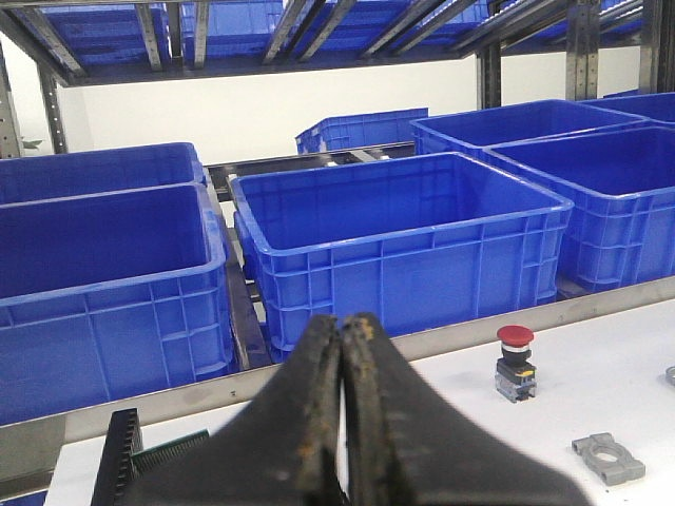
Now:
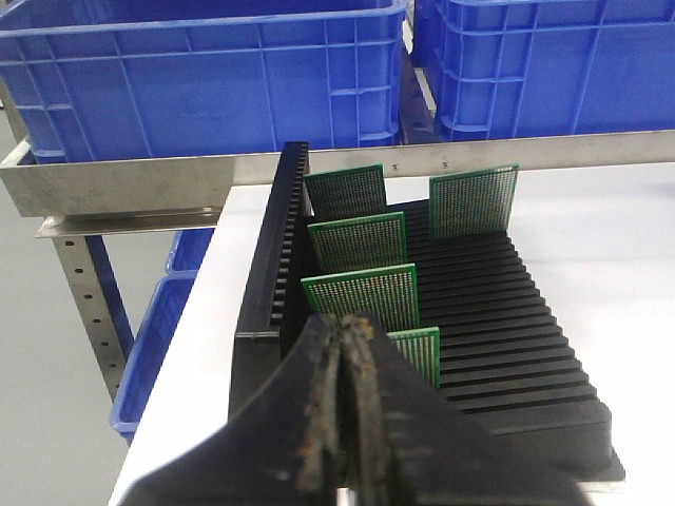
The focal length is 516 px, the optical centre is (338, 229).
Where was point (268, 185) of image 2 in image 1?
[102, 438]
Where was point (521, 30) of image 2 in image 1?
[322, 267]
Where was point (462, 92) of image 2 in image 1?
[284, 318]
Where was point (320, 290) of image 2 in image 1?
out of view
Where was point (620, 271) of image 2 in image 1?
hidden
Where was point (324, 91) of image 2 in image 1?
[155, 338]
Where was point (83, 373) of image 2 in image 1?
out of view
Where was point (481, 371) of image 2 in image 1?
out of view
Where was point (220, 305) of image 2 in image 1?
out of view
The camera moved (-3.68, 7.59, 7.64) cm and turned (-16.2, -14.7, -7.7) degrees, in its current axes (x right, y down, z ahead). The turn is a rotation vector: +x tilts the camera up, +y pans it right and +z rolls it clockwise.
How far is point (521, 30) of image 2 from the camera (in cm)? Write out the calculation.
Same point in image 1: (322, 267)
Lens distortion: small
Corrected for the turn = (322, 267) rotated by (16.2, 14.7, 7.7) degrees = (463, 125)
Disparity in y = 125 - 30 = 95 px
Pixels from centre = 125 - 229 = -104 px
Depth = (focal length · move down - pixels from centre · move ahead) / disparity = (516 · 7.59 - (-104) · 7.64) / 95 = (3916.44 - (-794.56)) / 95 = 4711 / 95 = 49.6 cm
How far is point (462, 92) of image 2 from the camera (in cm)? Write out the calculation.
Same point in image 1: (284, 318)
Lens distortion: small
Corrected for the turn = (284, 318) rotated by (16.2, 14.7, 7.7) degrees = (416, 172)
Disparity in y = 172 - 92 = 80 px
Pixels from centre = 172 - 229 = -57 px
Depth = (focal length · move down - pixels from centre · move ahead) / disparity = (516 · 7.59 - (-57) · 7.64) / 80 = (3916.44 - (-435.48)) / 80 = 4351.92 / 80 = 54.4 cm
